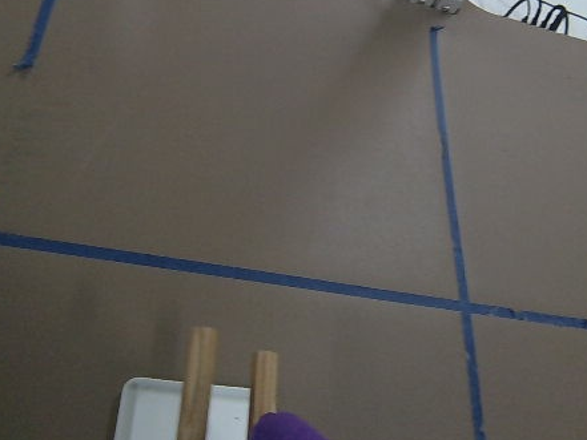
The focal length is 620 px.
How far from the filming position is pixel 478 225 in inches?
23.45

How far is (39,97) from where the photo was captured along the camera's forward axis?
529 mm

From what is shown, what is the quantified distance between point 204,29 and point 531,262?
0.395 metres

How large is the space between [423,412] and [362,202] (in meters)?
0.190

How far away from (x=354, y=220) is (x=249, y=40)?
0.217 m

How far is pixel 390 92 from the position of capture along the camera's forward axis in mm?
645

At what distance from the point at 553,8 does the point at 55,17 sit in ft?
2.166

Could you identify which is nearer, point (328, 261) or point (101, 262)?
point (101, 262)

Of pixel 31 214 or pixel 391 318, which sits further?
pixel 391 318

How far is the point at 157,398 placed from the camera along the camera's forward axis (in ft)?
1.460

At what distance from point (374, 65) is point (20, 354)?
1.424 ft

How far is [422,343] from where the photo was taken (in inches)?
20.50

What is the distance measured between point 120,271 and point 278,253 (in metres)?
0.127

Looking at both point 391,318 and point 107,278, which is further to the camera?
point 391,318

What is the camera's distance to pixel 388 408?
48.7 centimetres

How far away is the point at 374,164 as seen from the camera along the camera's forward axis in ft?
1.952

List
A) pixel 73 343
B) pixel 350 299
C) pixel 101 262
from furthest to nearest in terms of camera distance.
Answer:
pixel 350 299, pixel 101 262, pixel 73 343

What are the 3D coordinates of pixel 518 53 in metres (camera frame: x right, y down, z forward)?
(0.274, -0.203, 0.734)

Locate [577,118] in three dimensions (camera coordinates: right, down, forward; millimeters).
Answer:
(334, -119, 709)

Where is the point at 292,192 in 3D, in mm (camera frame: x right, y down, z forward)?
(-1, -25, 554)

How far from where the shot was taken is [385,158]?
601mm

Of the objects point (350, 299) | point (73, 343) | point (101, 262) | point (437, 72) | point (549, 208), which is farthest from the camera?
point (437, 72)

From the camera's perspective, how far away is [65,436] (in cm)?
42.1
